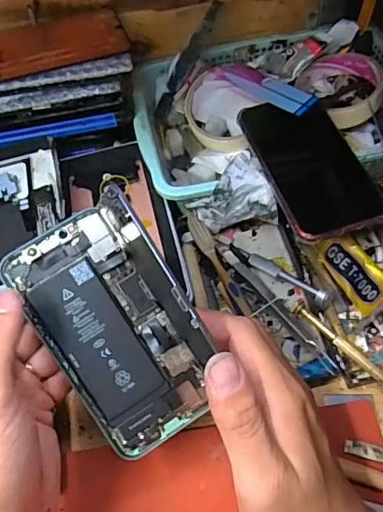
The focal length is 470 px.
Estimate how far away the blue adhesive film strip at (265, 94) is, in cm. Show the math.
Edges: (223, 71), (310, 107)
Physical span ≈ 8.9 cm
Span in the image = sqrt((310 - 223)^2 + (107 - 71)^2) = 94 px
Distance = focal length * physical span / span in the image = 470 * 8.9 / 94 = 44.5 cm
